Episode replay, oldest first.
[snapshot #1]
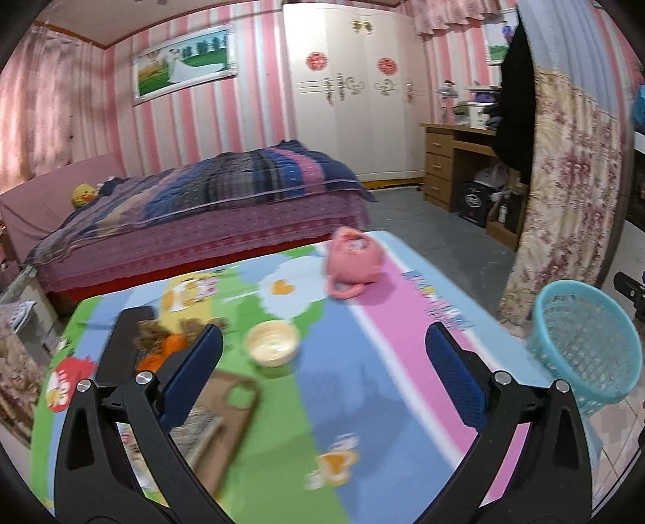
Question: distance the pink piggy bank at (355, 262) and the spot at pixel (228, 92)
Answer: 2903 mm

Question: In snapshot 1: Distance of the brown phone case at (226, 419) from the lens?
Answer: 190 mm

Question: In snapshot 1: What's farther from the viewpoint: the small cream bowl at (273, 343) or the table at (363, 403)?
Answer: the small cream bowl

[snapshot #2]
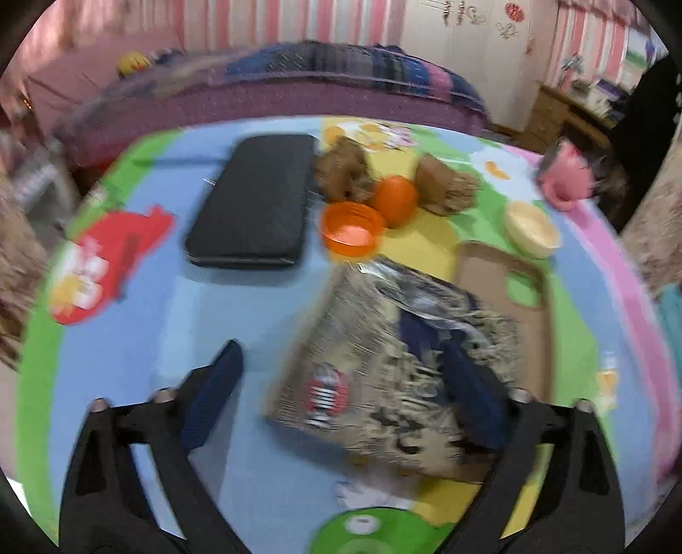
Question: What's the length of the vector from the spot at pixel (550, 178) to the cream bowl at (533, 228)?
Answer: 127 mm

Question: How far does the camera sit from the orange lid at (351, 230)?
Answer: 172 mm

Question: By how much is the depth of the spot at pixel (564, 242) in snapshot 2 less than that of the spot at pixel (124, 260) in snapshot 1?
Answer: 728 mm

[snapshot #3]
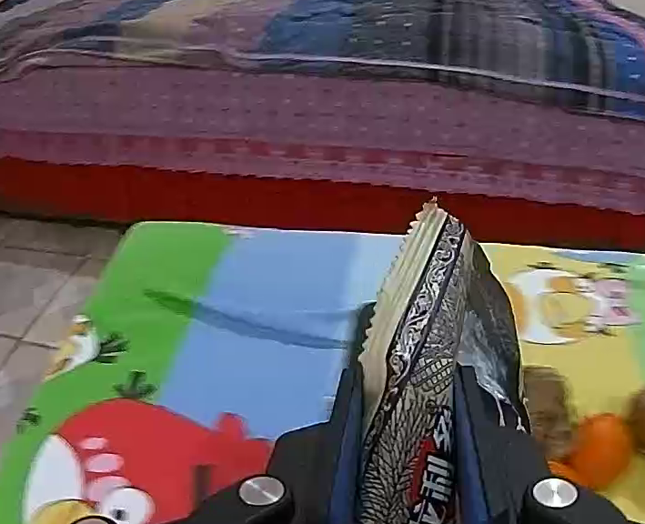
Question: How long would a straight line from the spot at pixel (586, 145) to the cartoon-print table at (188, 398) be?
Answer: 906 mm

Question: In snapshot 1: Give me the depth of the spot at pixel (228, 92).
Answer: 2240 mm

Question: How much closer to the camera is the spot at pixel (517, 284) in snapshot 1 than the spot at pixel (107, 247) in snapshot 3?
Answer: 610 mm

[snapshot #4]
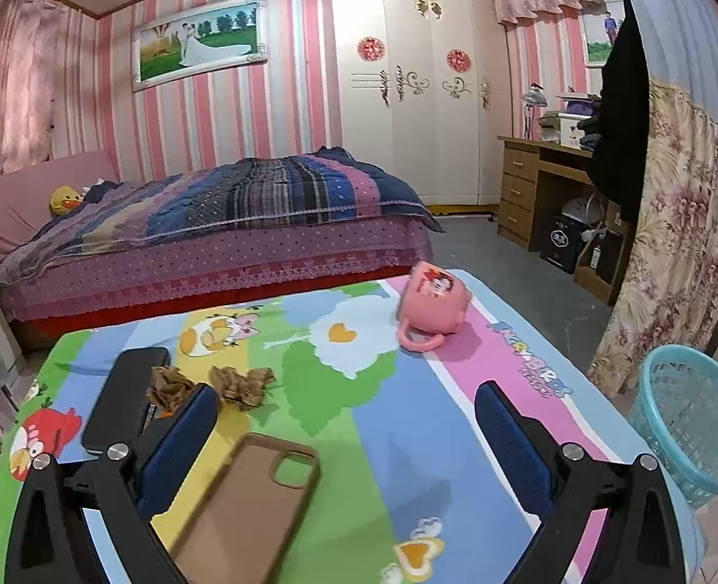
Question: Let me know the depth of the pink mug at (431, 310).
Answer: 337 mm

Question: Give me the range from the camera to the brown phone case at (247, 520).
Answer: 175 mm

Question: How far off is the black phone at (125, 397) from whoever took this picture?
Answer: 254 mm

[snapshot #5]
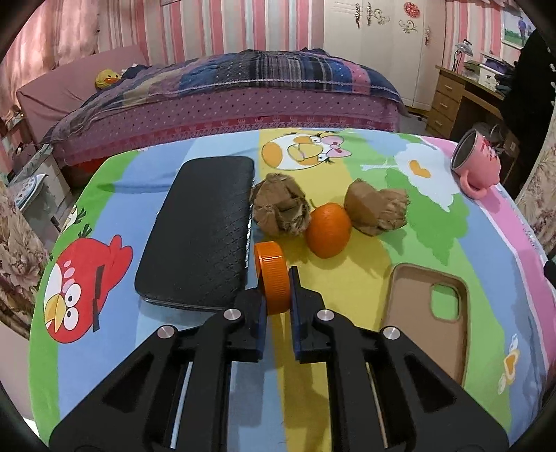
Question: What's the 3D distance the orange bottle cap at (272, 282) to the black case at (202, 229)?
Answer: 84 mm

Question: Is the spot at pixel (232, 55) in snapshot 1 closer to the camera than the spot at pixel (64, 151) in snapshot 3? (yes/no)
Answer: no

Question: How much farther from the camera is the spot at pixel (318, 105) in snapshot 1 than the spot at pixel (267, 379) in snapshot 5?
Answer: 1964 mm

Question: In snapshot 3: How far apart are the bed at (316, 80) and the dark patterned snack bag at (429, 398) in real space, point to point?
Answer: 963 mm

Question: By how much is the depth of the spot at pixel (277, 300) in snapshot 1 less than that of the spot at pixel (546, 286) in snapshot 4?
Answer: 1131 mm

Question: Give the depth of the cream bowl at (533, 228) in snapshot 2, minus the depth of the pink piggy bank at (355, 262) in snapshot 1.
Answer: -143 mm

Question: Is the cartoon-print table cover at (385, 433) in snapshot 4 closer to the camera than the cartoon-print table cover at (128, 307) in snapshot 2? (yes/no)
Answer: no

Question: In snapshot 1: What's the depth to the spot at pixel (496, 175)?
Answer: 1436 mm

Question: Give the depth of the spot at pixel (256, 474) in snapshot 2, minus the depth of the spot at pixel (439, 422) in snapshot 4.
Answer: -176 mm

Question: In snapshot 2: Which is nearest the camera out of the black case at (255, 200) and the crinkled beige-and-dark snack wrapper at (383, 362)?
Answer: the crinkled beige-and-dark snack wrapper

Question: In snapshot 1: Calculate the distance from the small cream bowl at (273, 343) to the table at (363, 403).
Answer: 121 mm

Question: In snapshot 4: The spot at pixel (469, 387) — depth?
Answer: 291 mm

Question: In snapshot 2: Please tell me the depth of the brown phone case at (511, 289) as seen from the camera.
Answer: 152 mm

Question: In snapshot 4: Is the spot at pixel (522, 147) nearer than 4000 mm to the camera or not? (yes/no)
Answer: yes

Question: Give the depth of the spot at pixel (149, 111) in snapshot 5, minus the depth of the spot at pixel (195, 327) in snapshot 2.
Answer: 637 mm

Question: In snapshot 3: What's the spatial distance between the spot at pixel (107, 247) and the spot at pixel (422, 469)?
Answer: 1314 mm

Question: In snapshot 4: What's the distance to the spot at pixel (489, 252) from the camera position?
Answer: 1883 mm

